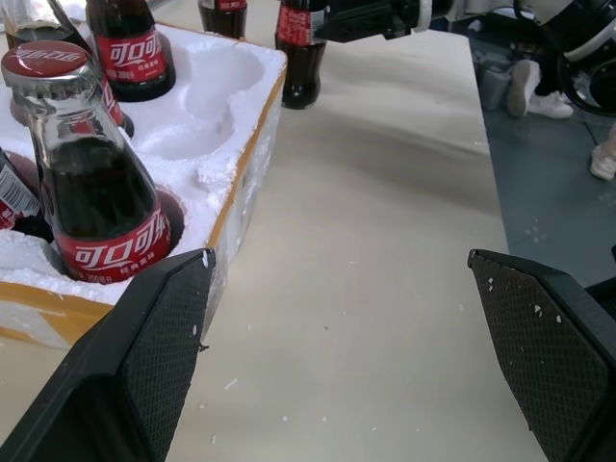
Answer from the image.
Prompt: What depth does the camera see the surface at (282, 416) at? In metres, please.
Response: approx. 0.224 m

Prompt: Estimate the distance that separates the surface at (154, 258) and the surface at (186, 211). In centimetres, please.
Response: approx. 2.9 cm

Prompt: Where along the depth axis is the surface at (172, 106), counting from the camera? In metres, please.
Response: approx. 0.290 m

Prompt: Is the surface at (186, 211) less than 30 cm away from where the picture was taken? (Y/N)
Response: Y

